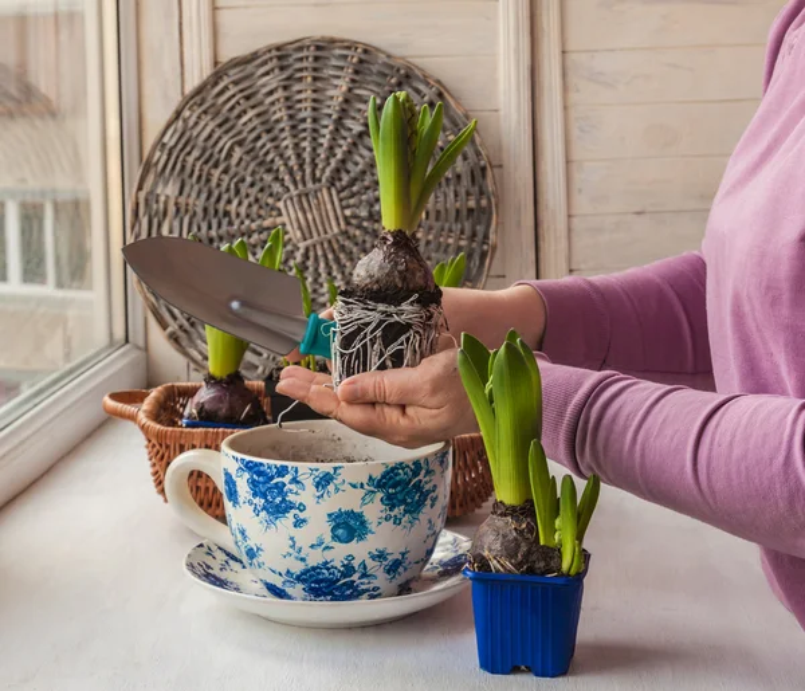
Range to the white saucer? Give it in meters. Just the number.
1.11

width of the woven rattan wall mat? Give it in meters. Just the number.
0.37

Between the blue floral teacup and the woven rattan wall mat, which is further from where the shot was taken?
woven rattan wall mat

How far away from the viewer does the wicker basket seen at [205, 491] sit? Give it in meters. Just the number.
1.36

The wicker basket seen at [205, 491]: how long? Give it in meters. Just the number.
0.32

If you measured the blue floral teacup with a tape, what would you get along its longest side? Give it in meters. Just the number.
0.19

